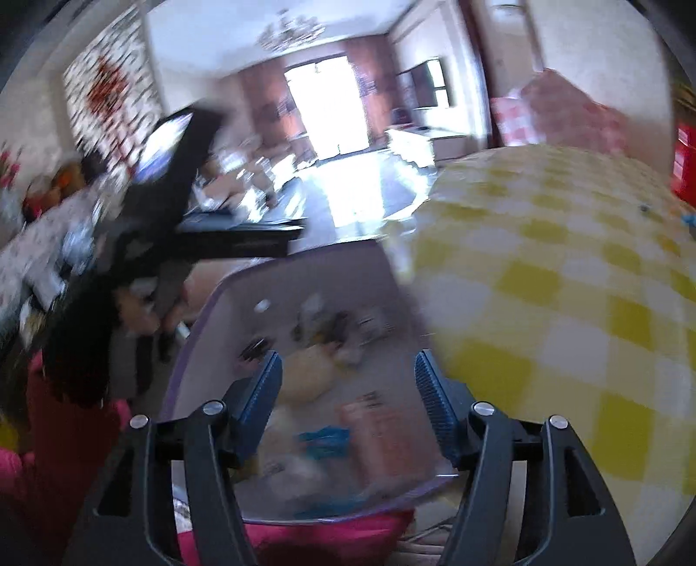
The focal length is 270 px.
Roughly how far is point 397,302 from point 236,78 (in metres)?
5.723

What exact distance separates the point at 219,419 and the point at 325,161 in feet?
17.768

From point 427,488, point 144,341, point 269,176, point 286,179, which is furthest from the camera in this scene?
point 286,179

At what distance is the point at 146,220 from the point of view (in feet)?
0.385

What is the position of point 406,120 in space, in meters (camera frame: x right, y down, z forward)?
(1.069, -3.134, 4.218)

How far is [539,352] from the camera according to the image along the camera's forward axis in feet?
0.498

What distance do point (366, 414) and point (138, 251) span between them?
0.226 metres

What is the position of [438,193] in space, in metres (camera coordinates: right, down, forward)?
(0.147, -0.157, 0.407)

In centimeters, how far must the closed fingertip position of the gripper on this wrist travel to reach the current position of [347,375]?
19.9

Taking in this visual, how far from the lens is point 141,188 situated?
11.0cm

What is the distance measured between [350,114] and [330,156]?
956mm

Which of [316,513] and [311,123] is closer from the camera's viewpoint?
[316,513]

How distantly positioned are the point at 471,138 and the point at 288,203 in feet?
7.978

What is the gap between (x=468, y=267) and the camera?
24.4 cm

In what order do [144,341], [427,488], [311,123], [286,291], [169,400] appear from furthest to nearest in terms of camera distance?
[311,123] > [286,291] > [169,400] > [144,341] > [427,488]

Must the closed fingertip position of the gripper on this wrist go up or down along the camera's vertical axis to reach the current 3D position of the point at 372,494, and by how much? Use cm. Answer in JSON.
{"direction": "down", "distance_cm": 13.4}

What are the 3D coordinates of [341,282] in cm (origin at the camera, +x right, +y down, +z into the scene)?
(-1.3, -0.9, 39.7)

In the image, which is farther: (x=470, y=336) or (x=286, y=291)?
(x=286, y=291)

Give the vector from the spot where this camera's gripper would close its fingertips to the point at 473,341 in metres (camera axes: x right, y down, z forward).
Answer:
(0.089, 0.003, 0.050)

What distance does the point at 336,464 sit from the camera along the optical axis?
0.197 m

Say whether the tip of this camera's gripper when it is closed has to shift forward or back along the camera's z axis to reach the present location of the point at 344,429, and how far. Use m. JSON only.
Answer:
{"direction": "forward", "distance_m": 0.090}

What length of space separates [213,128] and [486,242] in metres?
0.280

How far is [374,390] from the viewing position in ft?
0.956

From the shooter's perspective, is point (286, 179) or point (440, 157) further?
point (286, 179)

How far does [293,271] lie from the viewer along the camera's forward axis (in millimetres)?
388

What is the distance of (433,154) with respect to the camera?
276.5cm

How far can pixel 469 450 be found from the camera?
0.194ft
